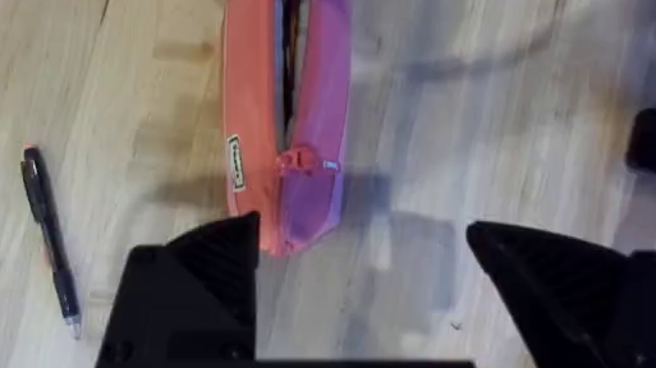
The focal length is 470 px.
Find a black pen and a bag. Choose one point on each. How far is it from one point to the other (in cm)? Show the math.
Black pen: pixel (50, 242), depth ≈ 34.1 cm
Bag: pixel (289, 132), depth ≈ 26.3 cm
Gap across the image ≈ 18.3 cm
Depth gap = 34.1 − 26.3 = 7.8 cm
Straight-line distance = √(gap across the image² + depth gap²) = √(18.3² + 7.8²) = 19.9 cm
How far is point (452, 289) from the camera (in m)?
0.340
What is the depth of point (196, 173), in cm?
34.9
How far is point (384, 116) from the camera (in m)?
0.350
